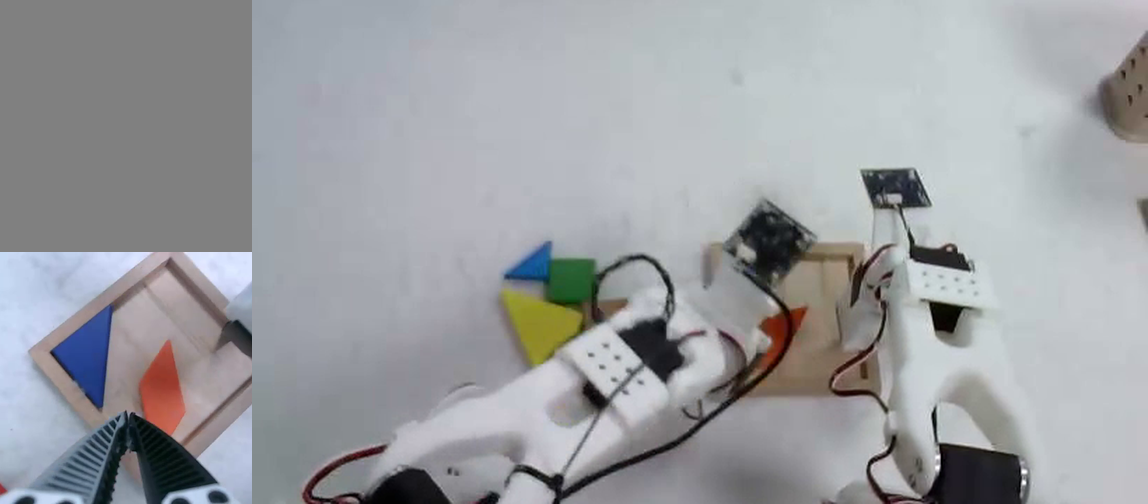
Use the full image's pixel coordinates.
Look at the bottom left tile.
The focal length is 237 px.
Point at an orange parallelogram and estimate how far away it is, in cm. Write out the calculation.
Position in the image: (162, 390)
Edges: (139, 394), (180, 385)
Size in pixels = sqrt((180 - 139)^2 + (394 - 385)^2) = 42 px
Real size ≈ 2.8 cm
Depth = focal length * real size / size in pixels = 237 * 2.8 / 42 = 15.8 cm
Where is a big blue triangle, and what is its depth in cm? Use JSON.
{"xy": [87, 354], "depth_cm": 15.6}
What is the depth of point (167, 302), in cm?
16.6
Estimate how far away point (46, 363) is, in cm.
15.6
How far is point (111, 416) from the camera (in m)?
0.154
